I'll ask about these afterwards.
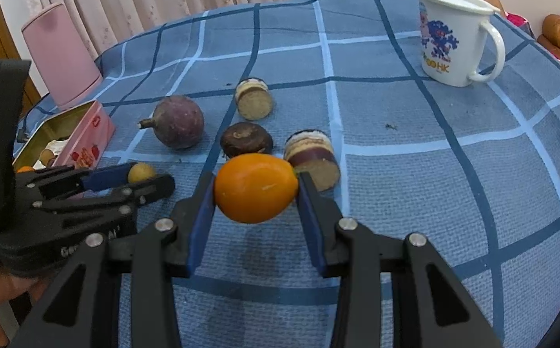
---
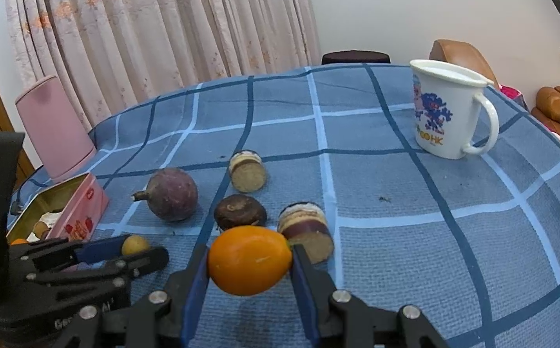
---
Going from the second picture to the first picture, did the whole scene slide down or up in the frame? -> up
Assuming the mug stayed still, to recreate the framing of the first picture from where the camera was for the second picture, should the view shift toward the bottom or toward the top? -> toward the bottom
